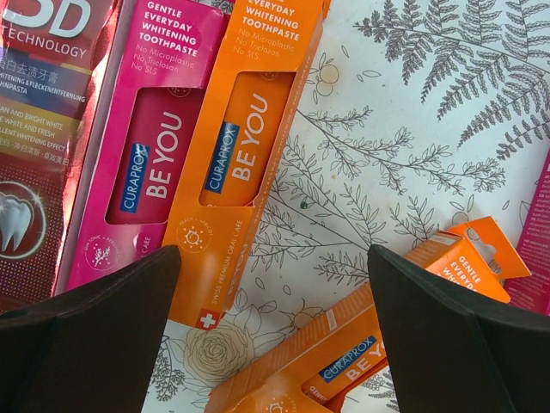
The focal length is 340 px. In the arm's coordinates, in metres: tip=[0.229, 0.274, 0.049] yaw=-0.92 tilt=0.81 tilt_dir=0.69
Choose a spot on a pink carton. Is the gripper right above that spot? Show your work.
Pink carton: at (174, 38)
Where the gripper would land: (275, 241)
Gap right in the picture ≈ -0.042 m
Gap up in the picture ≈ 0.092 m
Picture right, in the arm's axes = (cos(yaw), sin(yaw)) = (cos(-0.92), sin(-0.92)) = (0.606, -0.796)
Picture up, in the arm's axes = (-sin(yaw), cos(yaw)) = (0.796, 0.606)
Move = gap right · picture right + gap up · picture up = -0.042 · (0.606, -0.796) + 0.092 · (0.796, 0.606) = (0.048, 0.089) m
New position = tip + move = (0.229, 0.274) + (0.048, 0.089) = (0.277, 0.363) m
Length of the move = √(0.048² + 0.089²) = 0.101 m
Lined up (within 0.02 m)? 0.101 ≥ 0.02, so no
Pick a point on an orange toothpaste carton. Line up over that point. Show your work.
Orange toothpaste carton: at (308, 363)
Where the gripper would land: (275, 241)
Gap right in the picture ≈ 0.017 m
Gap up in the picture ≈ -0.052 m
Picture right, in the arm's axes = (cos(yaw), sin(yaw)) = (cos(-0.92), sin(-0.92)) = (0.606, -0.796)
Picture up, in the arm's axes = (-sin(yaw), cos(yaw)) = (0.796, 0.606)
Move = gap right · picture right + gap up · picture up = 0.017 · (0.606, -0.796) + (-0.052) · (0.796, 0.606) = (-0.031, -0.045) m
New position = tip + move = (0.229, 0.274) + (-0.031, -0.045) = (0.198, 0.229) m
Length of the move = √((-0.031)² + (-0.045)²) = 0.055 m
Lined up before moving (within 0.02 m)? 0.055 ≥ 0.02, so no
